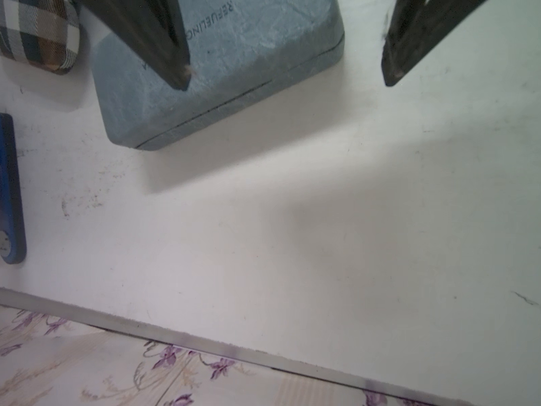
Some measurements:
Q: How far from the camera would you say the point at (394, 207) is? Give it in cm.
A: approx. 13.0 cm
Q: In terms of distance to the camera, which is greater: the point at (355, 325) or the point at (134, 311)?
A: the point at (134, 311)
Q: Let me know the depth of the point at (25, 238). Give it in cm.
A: approx. 27.6 cm
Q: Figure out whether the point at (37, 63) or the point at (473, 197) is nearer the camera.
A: the point at (473, 197)
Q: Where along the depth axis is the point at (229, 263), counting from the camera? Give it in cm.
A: approx. 17.6 cm
